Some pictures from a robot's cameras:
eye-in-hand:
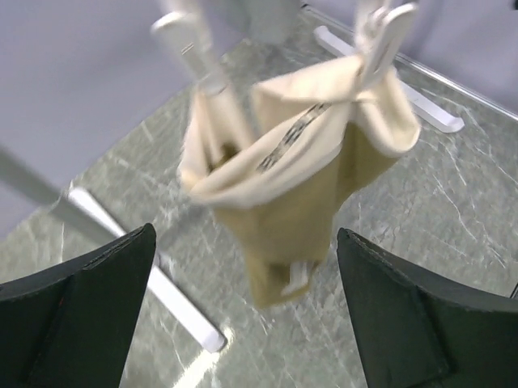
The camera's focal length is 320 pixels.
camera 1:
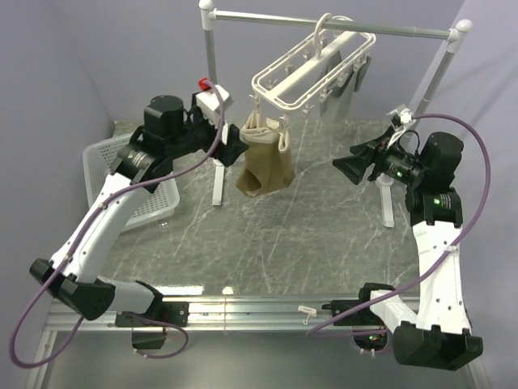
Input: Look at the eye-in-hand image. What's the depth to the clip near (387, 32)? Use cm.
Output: 14.9 centimeters
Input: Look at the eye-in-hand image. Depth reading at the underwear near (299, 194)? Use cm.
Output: 21.0 centimeters
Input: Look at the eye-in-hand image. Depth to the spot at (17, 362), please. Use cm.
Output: 6.7 centimeters
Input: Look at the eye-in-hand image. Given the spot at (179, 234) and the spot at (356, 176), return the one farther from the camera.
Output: The spot at (179, 234)
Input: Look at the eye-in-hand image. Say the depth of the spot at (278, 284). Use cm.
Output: 31.0 centimeters
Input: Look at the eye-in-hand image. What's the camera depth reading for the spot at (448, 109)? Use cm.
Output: 63.4 centimeters
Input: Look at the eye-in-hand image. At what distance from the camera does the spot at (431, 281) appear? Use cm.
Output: 8.5 centimeters
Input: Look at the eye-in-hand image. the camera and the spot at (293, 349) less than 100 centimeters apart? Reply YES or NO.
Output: YES
